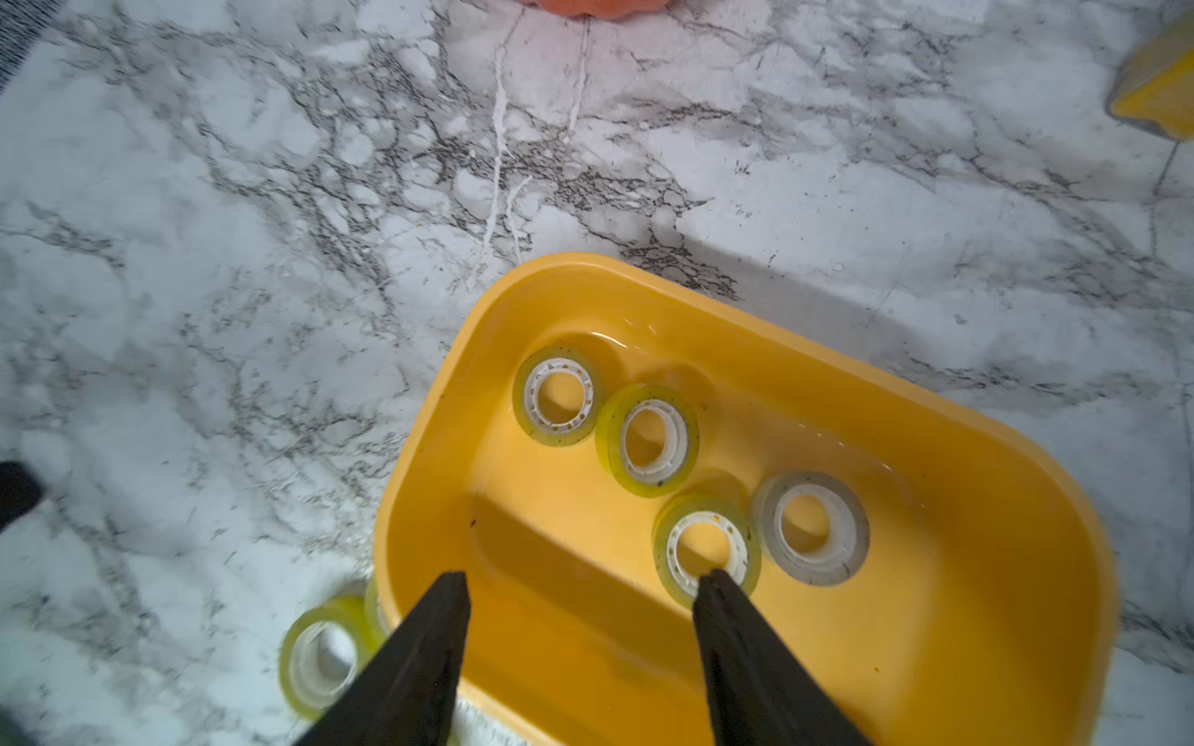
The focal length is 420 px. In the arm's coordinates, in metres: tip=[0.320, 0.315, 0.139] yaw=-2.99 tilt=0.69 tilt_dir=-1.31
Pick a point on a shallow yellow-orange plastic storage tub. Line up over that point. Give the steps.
Shallow yellow-orange plastic storage tub: pixel (955, 646)
Spot straight below the gripper: (608, 527)
Error right in the picture: about 0.148 m
Error up in the picture: about -0.039 m
Picture right, in the arm's axes = (cos(yaw), sin(yaw)) = (cos(-2.99), sin(-2.99)) = (-0.989, -0.151)
Picture up, in the arm's axes = (-sin(yaw), cos(yaw)) = (0.151, -0.989)
Move = error right * picture right + error up * picture up = 0.148 * (-0.989, -0.151) + (-0.039) * (0.151, -0.989) = (-0.152, 0.016) m
New position = tip + move = (0.320, 0.315) + (-0.152, 0.016) = (0.168, 0.331) m
Length of the move = sqrt((-0.152)^2 + 0.016^2) = 0.153 m
Lined up before moving (within 0.02 m)? 0.153 >= 0.02, so no
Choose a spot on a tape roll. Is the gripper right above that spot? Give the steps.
Tape roll: pixel (657, 477)
Spot straight below the gripper: (608, 527)
Error right in the picture: about 0.024 m
Error up in the picture: about 0.025 m
Picture right, in the arm's axes = (cos(yaw), sin(yaw)) = (cos(-2.99), sin(-2.99)) = (-0.989, -0.151)
Picture up, in the arm's axes = (-sin(yaw), cos(yaw)) = (0.151, -0.989)
Move = error right * picture right + error up * picture up = 0.024 * (-0.989, -0.151) + 0.025 * (0.151, -0.989) = (-0.020, -0.028) m
New position = tip + move = (0.320, 0.315) + (-0.020, -0.028) = (0.300, 0.287) m
Length of the move = sqrt((-0.020)^2 + (-0.028)^2) = 0.034 m
Lined up (within 0.02 m)? 0.034 >= 0.02, so no
